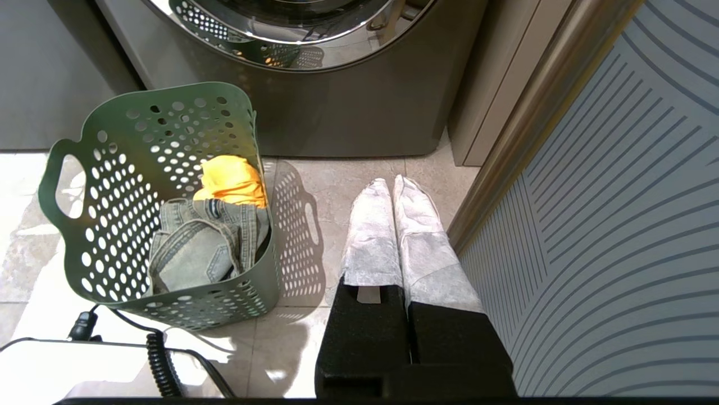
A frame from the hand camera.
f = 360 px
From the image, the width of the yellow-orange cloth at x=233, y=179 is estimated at 0.13m.
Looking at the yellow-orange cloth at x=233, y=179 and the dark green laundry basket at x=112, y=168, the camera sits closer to the dark green laundry basket.
